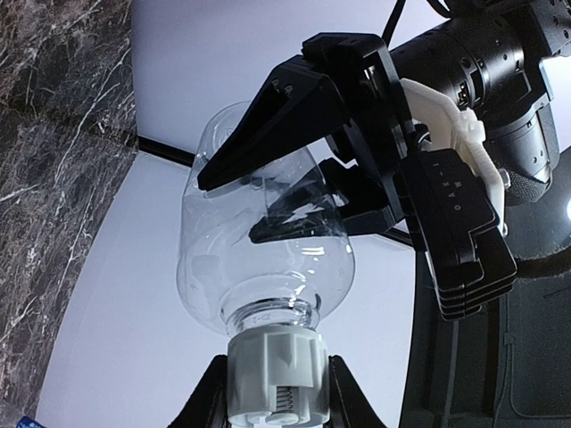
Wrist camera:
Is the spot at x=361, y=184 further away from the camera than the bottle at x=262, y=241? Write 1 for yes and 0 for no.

1

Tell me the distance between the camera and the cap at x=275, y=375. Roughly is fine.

73 millimetres

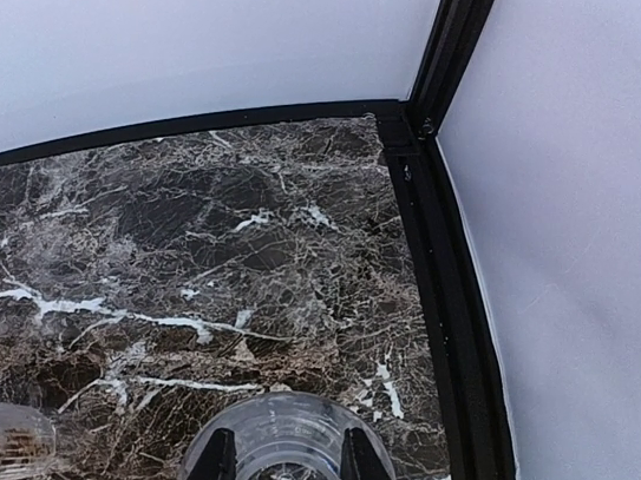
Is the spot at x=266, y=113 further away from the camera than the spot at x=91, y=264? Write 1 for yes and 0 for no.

1

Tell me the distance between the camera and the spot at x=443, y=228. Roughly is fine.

334 millimetres

